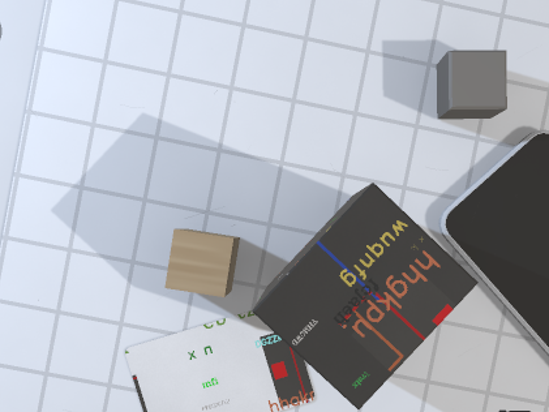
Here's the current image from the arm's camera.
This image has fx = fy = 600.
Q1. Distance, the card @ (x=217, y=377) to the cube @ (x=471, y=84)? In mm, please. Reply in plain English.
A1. Roughly 191 mm.

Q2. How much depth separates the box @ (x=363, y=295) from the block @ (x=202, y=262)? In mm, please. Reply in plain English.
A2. 70 mm.

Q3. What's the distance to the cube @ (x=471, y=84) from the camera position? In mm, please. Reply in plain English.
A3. The depth is 280 mm.

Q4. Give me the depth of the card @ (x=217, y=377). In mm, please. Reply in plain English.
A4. Estimated at 308 mm.

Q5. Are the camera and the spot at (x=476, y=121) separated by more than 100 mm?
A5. Yes

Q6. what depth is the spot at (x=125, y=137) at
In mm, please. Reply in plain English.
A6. It's about 315 mm away.

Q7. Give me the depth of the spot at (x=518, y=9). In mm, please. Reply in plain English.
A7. Close to 307 mm.

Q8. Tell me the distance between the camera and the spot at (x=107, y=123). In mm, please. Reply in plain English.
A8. I'd estimate 316 mm.

